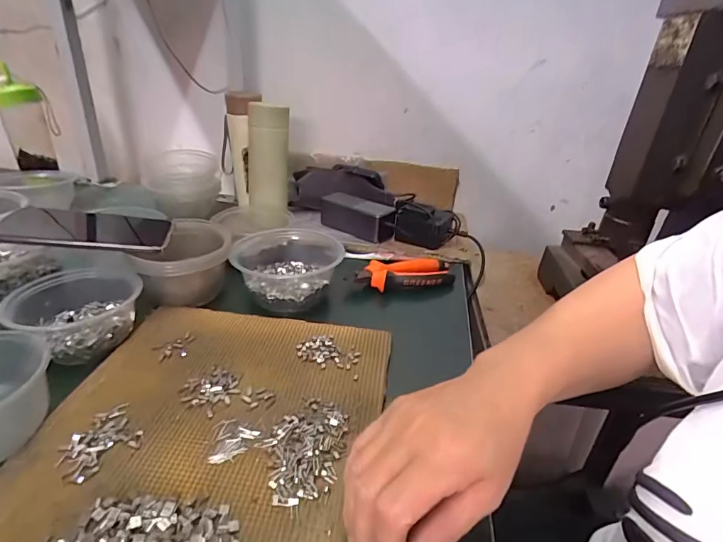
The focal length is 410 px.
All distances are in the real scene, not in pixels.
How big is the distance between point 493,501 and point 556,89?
0.65m

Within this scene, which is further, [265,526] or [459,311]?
[459,311]

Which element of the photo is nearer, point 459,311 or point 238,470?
point 238,470

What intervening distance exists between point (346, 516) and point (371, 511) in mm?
29

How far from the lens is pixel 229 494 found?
0.28 meters

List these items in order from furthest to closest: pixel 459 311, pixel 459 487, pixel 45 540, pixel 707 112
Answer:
1. pixel 459 311
2. pixel 707 112
3. pixel 45 540
4. pixel 459 487

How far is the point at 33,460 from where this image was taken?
296 mm

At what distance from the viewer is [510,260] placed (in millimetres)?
680

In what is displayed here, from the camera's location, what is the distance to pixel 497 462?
0.23 meters

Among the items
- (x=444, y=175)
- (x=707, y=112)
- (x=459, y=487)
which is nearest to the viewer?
(x=459, y=487)

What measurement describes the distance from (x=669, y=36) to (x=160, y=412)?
593mm

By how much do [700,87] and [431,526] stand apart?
1.453ft

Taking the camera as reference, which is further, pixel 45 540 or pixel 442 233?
pixel 442 233

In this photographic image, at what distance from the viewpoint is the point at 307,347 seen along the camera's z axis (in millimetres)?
417

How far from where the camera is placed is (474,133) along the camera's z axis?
0.76 meters

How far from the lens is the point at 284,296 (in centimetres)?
47.3

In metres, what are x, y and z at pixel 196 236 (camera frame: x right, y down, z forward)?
(-0.210, -0.044, 0.521)

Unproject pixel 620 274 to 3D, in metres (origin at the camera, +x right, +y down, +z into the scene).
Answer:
(0.221, 0.003, 0.349)

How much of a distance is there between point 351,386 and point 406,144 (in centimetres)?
59.3

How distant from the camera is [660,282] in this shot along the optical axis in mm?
303

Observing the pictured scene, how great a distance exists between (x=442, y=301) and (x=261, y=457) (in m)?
0.34

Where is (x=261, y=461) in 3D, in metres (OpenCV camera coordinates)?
(-0.074, 0.141, 0.303)

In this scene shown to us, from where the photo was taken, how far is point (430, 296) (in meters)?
0.57
